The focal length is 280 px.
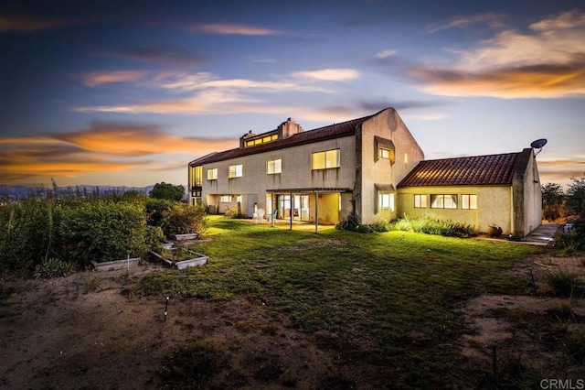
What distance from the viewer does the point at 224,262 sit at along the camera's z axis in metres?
9.66

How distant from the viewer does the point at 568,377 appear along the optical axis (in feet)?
11.0

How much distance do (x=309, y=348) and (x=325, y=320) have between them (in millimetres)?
988

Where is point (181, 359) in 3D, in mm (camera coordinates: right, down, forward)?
(-1650, 2437, 4105)

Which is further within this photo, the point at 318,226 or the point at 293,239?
the point at 318,226

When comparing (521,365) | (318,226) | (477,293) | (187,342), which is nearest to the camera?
(521,365)

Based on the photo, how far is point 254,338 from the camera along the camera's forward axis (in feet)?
15.6

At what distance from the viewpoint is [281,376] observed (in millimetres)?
3768

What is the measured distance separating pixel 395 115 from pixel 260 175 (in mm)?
12270

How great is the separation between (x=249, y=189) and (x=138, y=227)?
16866 mm

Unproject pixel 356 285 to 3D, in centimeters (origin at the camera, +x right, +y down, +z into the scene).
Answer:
(169, 240, 736)

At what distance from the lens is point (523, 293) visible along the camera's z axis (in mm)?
6828

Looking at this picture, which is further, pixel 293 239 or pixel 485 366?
pixel 293 239

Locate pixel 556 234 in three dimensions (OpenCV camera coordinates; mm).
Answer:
(14796, 2231, 15508)

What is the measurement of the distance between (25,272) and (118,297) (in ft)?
12.6

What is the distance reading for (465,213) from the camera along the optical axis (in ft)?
56.2

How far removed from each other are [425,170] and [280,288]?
693 inches

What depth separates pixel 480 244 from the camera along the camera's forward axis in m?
13.3

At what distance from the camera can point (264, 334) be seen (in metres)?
4.86

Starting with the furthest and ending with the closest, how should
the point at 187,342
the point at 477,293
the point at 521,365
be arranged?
the point at 477,293 → the point at 187,342 → the point at 521,365

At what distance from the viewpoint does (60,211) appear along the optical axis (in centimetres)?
906

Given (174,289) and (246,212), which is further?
(246,212)

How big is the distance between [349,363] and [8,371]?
486 centimetres
